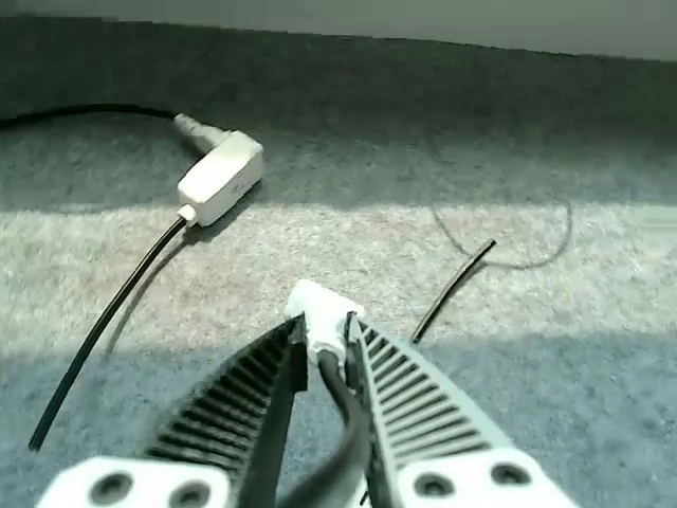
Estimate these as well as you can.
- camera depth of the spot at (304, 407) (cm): 22.9
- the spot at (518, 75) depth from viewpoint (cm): 35.1
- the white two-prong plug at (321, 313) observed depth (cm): 14.2
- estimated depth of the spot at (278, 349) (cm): 11.7
